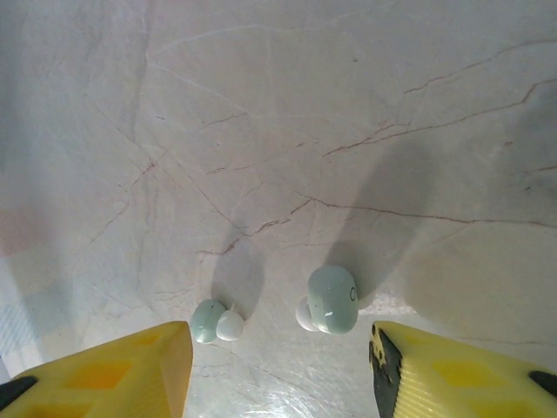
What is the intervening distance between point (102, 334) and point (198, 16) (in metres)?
0.240

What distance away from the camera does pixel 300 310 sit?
0.404 ft

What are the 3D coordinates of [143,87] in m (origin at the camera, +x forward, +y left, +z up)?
(0.143, 0.055, 0.052)

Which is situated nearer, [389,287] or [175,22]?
[389,287]

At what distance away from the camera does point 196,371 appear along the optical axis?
0.616 feet

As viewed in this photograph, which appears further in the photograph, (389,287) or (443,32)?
(389,287)

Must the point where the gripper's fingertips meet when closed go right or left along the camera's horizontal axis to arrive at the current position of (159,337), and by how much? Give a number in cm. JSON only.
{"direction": "left", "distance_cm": 2.8}

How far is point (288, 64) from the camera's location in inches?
3.96

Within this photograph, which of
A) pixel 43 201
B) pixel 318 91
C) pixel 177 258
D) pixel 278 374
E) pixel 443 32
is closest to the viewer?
pixel 443 32

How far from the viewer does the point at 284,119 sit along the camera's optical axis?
0.107 metres

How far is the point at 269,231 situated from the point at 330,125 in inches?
1.76

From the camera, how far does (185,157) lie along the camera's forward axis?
14.0cm

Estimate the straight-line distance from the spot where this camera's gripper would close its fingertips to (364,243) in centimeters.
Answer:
3.7

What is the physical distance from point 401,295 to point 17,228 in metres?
0.342

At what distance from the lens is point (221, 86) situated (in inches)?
4.65

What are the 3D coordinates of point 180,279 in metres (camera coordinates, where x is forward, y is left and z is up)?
(0.170, 0.047, -0.035)

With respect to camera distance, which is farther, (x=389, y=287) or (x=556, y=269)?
(x=389, y=287)

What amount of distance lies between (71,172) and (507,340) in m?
0.227

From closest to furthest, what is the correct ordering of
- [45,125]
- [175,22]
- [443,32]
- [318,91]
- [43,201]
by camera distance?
1. [443,32]
2. [318,91]
3. [175,22]
4. [45,125]
5. [43,201]

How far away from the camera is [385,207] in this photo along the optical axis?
0.096 m

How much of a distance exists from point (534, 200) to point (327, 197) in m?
0.051

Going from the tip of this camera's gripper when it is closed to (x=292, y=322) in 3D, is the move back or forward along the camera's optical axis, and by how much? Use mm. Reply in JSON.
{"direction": "forward", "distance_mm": 38}

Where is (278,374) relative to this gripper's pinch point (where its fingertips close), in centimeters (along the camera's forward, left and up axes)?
(5.2, 0.0, -3.5)

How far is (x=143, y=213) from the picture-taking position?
172 mm

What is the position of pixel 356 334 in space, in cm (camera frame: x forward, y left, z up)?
(11.4, -2.8, -4.2)

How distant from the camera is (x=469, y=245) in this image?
0.279ft
